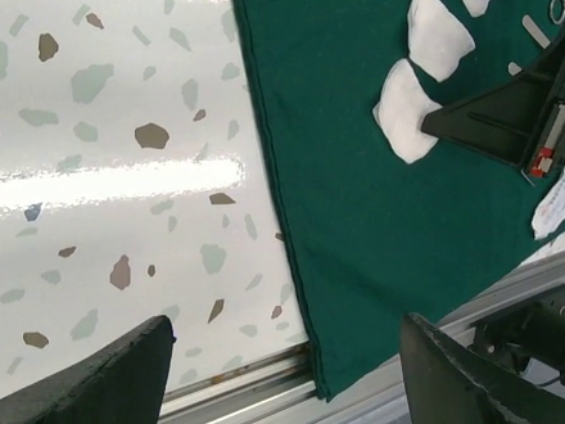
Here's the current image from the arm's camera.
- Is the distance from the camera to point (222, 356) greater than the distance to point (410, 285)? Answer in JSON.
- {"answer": false}
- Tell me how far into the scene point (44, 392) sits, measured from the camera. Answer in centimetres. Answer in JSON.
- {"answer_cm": 9.0}
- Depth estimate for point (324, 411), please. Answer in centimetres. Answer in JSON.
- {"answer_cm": 42.6}
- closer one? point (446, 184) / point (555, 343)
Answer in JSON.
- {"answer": "point (446, 184)"}
